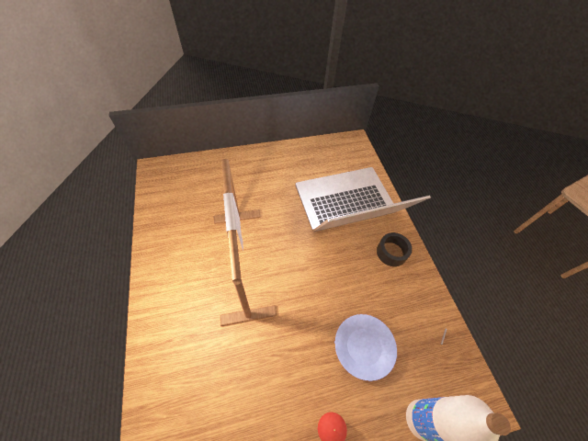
Depth of the plate at (366, 347) from the viewer (inches)?
=> 32.7 inches
Say the depth of the bottle at (455, 420). [inches]
=> 21.5 inches
distance from camera to pixel (252, 114) (inches)?
=> 44.4 inches
Depth to pixel (357, 281), please. [inches]
=> 37.0 inches
What distance is the laptop at (347, 198) from the camera at (inches)?
=> 43.2 inches
Which is closer to the camera if you compare pixel (337, 416) and pixel (389, 201)?
=> Pixel (337, 416)
I'm trying to figure out how much farther back pixel (76, 322) is than pixel (362, 203). Any idea (inches)?
=> 23.5 inches
